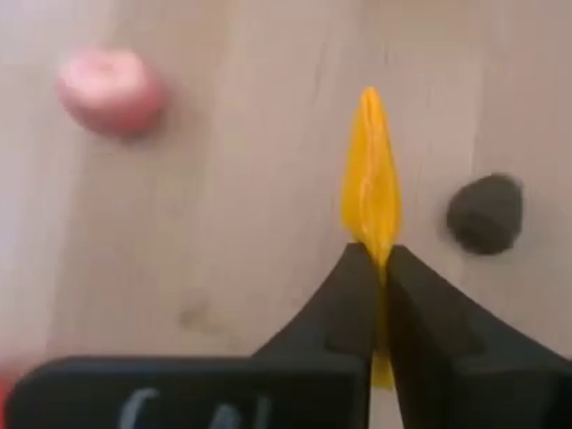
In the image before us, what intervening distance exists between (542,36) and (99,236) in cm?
16.9

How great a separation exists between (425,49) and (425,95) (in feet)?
0.054

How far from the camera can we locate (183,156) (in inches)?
6.45

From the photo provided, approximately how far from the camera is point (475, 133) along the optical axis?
14.6 centimetres

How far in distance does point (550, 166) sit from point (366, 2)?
0.280 feet

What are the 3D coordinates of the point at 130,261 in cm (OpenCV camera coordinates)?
(-5.4, 1.6, 16.4)

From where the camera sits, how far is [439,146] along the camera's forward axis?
14.8 centimetres

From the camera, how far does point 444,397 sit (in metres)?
0.063

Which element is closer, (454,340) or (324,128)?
(454,340)

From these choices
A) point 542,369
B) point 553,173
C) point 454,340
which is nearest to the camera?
point 542,369

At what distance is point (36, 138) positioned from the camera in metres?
0.174

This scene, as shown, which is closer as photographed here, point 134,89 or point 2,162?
point 134,89

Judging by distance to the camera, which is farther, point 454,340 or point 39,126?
point 39,126

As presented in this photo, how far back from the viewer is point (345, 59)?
0.156m

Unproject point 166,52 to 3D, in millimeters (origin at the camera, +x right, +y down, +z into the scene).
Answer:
(-43, -59, 168)

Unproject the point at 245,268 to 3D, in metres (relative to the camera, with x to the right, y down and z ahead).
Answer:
(-0.013, 0.018, 0.157)

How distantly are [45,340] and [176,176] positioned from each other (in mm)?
73

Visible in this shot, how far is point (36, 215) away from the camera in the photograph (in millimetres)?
172

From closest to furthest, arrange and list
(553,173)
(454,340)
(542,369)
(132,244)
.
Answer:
(542,369)
(454,340)
(553,173)
(132,244)

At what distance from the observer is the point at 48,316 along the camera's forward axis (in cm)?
16.8

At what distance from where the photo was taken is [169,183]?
0.164 m

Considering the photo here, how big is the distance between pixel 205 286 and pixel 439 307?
0.102 m

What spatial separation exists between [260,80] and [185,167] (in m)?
0.041
